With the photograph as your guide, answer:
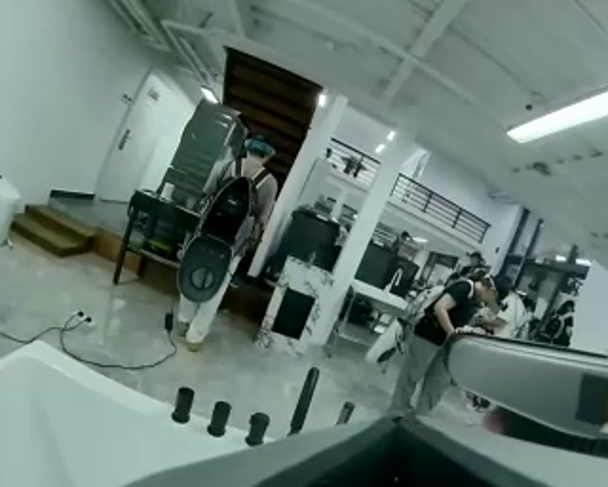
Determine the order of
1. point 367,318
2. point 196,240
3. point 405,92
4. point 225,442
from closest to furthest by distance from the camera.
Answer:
point 225,442 < point 196,240 < point 405,92 < point 367,318

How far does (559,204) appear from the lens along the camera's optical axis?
9.951 feet

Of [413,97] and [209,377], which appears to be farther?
[413,97]

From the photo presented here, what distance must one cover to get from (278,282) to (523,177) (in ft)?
10.938

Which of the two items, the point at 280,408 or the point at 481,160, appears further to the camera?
the point at 481,160

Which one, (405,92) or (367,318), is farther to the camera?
(367,318)

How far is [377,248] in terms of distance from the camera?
11.151 feet

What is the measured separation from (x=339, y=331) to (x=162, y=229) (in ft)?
7.140

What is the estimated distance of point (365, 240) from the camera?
9.978 ft

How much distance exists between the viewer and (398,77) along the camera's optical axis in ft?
8.099

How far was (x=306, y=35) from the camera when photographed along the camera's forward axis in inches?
109.03

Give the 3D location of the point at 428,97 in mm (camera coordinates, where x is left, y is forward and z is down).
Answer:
(-1234, 2778, -1619)

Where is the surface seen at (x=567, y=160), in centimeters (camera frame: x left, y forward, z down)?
(-262.2, 214.6, -99.2)

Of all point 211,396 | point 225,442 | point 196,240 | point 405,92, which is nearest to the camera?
point 225,442

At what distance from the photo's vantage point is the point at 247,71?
11.899ft

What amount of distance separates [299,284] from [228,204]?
958 mm

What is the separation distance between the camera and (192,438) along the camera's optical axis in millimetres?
663

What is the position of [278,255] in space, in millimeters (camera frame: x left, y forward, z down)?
(303, 3489, 142)

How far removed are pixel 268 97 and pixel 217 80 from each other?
53.36 inches

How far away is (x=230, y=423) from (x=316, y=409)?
2.152 feet

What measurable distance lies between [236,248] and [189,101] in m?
4.623

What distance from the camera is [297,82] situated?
357.3 centimetres

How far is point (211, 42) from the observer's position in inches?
128.97
